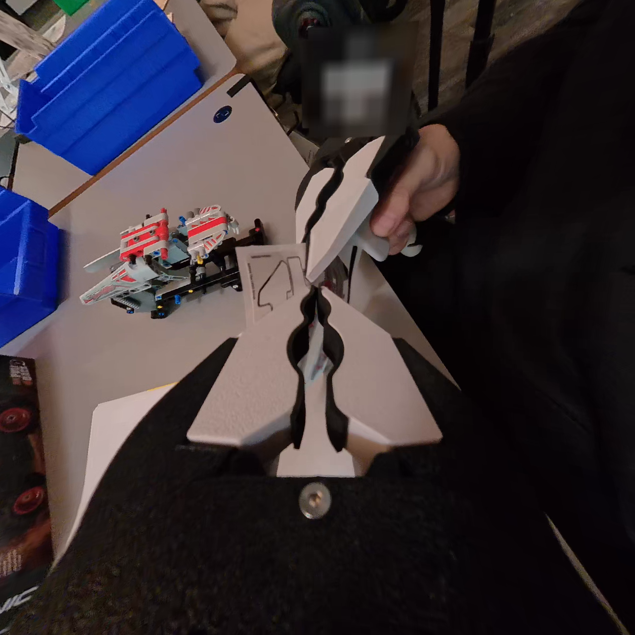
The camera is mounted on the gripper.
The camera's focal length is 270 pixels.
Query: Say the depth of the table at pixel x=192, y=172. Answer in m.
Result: Maybe 0.398 metres.
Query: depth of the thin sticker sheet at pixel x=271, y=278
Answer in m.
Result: The thin sticker sheet at pixel x=271, y=278 sits about 0.133 metres away.
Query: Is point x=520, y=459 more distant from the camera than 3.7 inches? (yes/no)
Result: yes
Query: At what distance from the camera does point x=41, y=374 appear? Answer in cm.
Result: 36.5 centimetres.
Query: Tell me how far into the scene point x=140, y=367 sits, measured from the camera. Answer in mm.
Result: That's 310 millimetres.
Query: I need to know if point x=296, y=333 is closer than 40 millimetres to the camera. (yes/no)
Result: no
